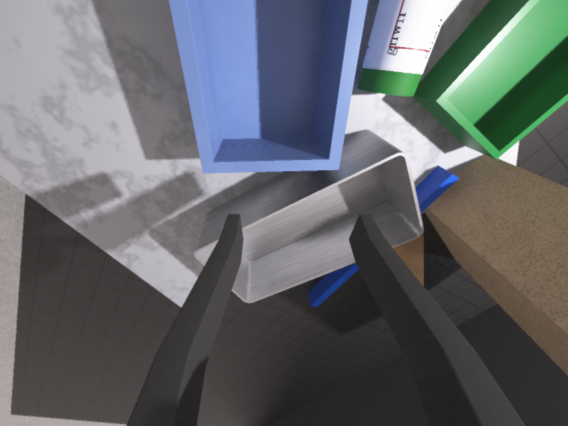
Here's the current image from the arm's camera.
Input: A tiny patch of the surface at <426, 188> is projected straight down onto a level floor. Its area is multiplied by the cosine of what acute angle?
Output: Roughly 90°
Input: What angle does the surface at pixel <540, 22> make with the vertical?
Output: Roughly 90°
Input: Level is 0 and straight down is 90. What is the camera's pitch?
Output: Roughly 54°
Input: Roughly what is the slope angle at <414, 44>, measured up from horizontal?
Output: Roughly 4°
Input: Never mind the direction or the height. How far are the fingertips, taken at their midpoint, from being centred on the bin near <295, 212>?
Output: Roughly 7.2 cm
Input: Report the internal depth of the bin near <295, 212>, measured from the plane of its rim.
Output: Roughly 6.3 cm
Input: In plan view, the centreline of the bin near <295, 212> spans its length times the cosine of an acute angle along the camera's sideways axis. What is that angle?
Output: Roughly 27°
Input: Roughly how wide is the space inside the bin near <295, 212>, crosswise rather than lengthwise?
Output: Roughly 9.6 cm
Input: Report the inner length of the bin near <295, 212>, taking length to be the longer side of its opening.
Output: Roughly 20.2 cm
